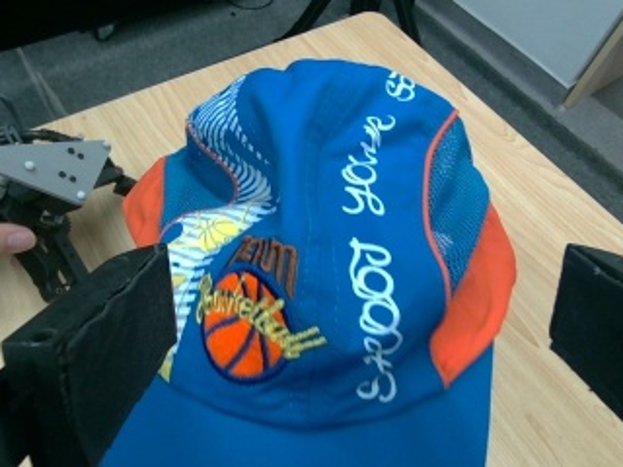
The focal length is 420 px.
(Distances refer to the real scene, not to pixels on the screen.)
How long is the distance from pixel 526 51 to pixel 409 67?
1.14 meters

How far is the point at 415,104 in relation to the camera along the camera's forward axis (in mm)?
164

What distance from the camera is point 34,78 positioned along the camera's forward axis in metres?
1.37

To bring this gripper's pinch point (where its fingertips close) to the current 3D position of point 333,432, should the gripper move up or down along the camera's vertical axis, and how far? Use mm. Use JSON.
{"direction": "down", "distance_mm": 55}

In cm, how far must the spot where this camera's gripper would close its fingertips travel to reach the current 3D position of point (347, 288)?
1.6

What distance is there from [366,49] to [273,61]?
132mm

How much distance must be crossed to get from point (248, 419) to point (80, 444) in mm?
75

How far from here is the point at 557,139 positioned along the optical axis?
4.468 feet

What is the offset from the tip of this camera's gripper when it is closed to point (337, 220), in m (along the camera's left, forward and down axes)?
(0.004, 0.022, -0.010)

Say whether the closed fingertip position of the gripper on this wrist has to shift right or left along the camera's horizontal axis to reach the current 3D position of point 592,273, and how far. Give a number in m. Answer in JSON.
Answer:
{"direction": "right", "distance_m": 0.039}

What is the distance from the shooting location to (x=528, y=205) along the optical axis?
1.503 ft

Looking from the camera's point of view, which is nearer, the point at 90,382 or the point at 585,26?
the point at 90,382

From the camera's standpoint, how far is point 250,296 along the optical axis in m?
0.12

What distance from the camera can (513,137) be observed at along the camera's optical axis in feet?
1.68

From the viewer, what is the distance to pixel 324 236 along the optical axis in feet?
0.41

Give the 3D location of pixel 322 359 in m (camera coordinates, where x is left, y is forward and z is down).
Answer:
(-0.003, 0.118, 0.035)

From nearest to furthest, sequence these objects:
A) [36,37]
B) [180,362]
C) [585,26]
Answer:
[180,362] < [585,26] < [36,37]

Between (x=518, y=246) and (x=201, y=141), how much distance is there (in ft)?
1.18

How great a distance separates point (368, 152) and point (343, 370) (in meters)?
0.08

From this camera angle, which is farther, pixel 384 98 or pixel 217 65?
pixel 217 65

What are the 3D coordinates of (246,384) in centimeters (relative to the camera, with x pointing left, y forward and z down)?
(1.9, 12.5, 4.4)

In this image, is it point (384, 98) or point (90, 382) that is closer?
point (90, 382)

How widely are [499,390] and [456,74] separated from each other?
139.9cm

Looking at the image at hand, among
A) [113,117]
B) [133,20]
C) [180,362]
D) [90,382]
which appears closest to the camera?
[90,382]

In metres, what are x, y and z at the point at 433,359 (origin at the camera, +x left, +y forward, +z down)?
(-0.040, 0.138, 0.042)

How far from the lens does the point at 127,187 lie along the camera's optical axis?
40.7 centimetres

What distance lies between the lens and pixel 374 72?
165mm
